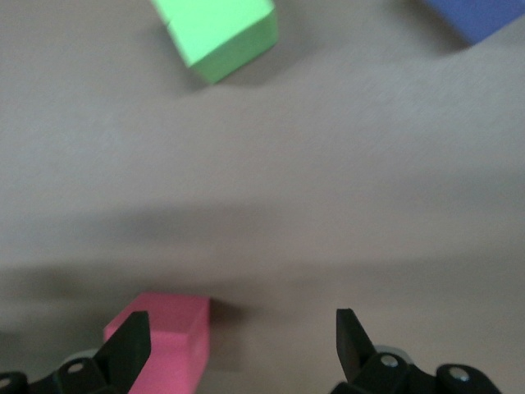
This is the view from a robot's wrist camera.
Against the purple block at (477,20), is the pink block at (179,318) down or up in the picture?
=> down
The purple block at (477,20) is where the pink block at (179,318) has to end up. Which way does it move, left or right?
=> right
If the goal is to move the gripper away from the green block at (217,34), is the correct sideways direction left or right?
=> right
Which vertical direction in the frame gets the green block at (217,34) over to the pink block at (179,318)?
=> down
